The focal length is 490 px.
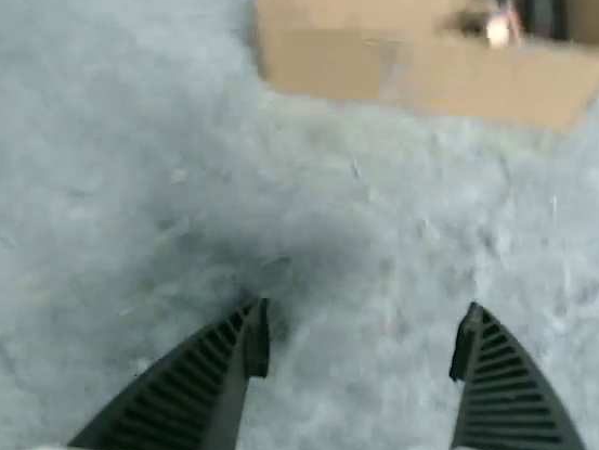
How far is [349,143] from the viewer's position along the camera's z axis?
236 mm

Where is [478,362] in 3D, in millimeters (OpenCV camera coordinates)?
(37, 29, 102)

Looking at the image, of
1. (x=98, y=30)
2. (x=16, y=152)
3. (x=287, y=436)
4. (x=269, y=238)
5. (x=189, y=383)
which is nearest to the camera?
(x=189, y=383)

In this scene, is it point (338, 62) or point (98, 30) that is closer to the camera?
point (338, 62)

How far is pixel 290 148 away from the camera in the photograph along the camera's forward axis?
9.27 inches

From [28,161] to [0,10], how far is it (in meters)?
0.11

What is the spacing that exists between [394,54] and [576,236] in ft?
0.37

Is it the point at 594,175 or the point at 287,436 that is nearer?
the point at 287,436

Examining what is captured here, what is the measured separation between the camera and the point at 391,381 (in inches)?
7.54

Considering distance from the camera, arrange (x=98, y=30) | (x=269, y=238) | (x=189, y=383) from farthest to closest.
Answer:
(x=98, y=30) > (x=269, y=238) > (x=189, y=383)

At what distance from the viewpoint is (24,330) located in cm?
20.4

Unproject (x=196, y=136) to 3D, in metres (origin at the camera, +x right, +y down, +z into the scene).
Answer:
(-0.051, -0.044, 0.240)

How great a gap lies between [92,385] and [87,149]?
11.1cm

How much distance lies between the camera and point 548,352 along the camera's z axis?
19.4 cm

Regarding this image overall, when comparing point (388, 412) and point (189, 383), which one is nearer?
point (189, 383)

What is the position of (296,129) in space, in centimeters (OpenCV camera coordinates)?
(-0.2, -4.7, 24.0)

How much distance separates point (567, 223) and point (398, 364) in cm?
10.0

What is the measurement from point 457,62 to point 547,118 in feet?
0.19

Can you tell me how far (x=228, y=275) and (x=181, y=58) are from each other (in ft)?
0.41

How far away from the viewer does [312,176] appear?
22.9 centimetres

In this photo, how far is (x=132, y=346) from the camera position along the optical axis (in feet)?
0.66

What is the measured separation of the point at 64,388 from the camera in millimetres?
195

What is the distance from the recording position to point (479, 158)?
0.757ft
